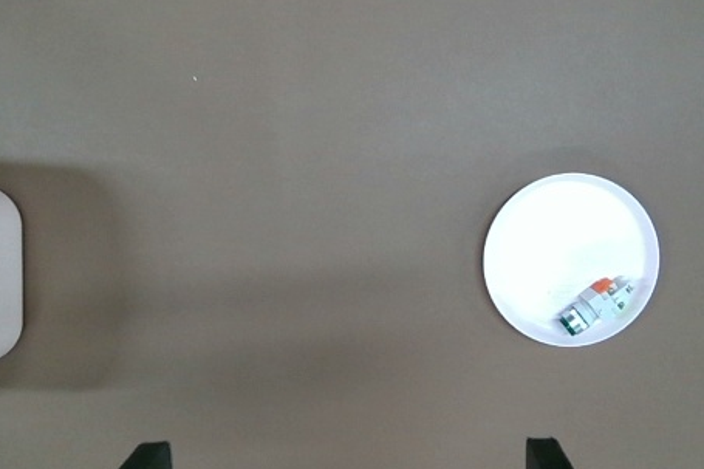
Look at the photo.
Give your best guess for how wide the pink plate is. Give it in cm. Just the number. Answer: 18.7
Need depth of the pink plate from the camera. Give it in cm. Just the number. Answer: 64.1
